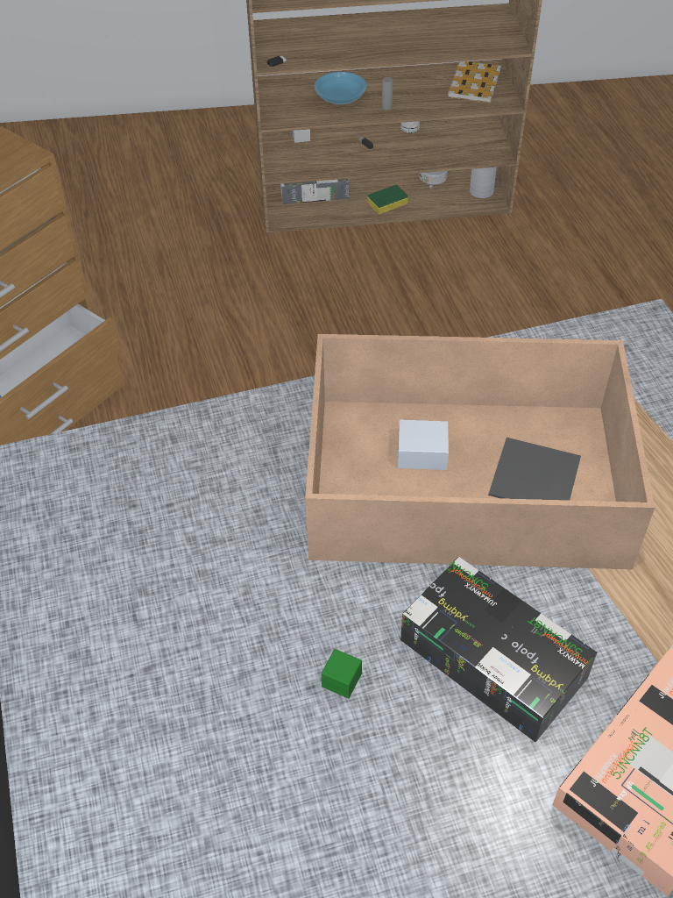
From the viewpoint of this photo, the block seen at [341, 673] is four feet away.
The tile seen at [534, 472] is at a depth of four feet.
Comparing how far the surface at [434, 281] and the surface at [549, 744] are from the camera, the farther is the surface at [434, 281].
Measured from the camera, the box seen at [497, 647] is four feet away.
